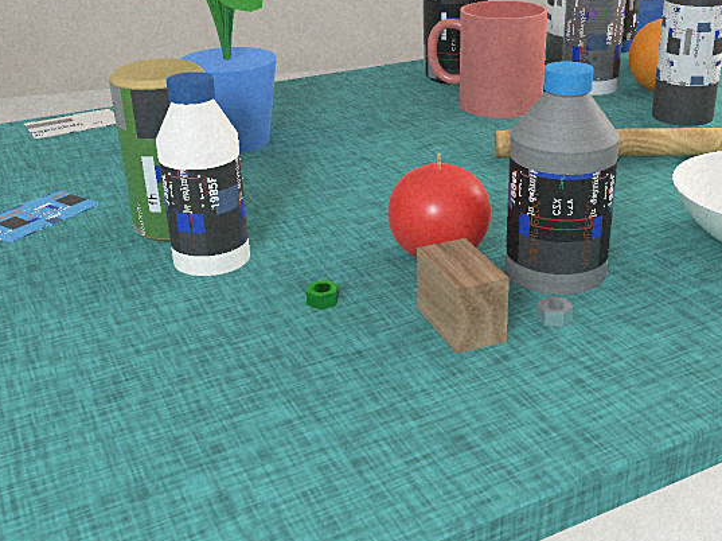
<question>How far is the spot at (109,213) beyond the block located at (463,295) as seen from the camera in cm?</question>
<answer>21.7</answer>
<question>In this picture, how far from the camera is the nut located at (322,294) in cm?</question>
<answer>58.6</answer>
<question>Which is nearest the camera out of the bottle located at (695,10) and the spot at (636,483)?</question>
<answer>spot at (636,483)</answer>
